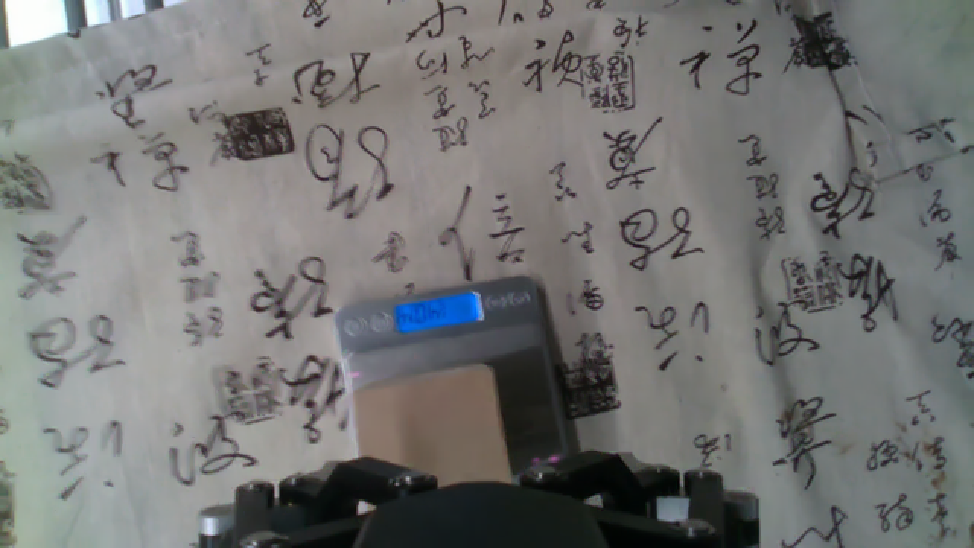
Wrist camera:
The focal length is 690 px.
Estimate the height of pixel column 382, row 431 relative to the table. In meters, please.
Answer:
Roughly 0.071 m.
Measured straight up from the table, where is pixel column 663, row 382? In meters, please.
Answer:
Roughly 0.000 m.
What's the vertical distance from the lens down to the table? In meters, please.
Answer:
Roughly 0.346 m.
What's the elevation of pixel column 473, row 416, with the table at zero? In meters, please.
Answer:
Roughly 0.071 m.
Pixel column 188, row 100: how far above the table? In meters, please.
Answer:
Roughly 0.034 m.
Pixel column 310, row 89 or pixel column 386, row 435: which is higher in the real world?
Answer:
Pixel column 386, row 435.
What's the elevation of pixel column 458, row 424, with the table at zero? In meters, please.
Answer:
Roughly 0.071 m.
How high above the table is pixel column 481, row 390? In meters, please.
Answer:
Roughly 0.070 m.
